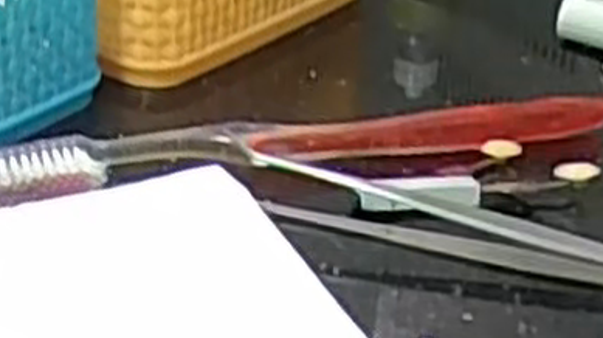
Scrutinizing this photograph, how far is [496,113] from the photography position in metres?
0.354

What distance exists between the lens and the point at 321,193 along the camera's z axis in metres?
0.315

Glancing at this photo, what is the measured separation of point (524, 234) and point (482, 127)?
0.057m

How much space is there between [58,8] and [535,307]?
15.3 centimetres

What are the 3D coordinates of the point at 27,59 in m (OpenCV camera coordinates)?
(-0.078, -0.031, 0.334)

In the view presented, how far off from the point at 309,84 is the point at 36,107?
9.7 cm

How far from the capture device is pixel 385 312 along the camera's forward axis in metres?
0.286

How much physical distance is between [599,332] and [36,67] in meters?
0.166

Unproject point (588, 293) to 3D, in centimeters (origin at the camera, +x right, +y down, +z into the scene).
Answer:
(6.8, 3.0, 30.2)

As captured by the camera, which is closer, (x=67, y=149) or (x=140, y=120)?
(x=67, y=149)

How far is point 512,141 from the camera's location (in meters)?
0.355

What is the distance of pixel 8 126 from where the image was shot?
336mm

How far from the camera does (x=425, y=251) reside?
31.2 centimetres

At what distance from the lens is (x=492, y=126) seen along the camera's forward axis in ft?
1.163

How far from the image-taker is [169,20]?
368 mm

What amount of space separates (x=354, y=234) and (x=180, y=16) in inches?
3.87

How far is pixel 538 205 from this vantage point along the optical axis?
337mm

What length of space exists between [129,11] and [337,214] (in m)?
0.100

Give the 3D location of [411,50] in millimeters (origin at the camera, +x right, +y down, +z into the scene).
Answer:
(52, -57, 579)
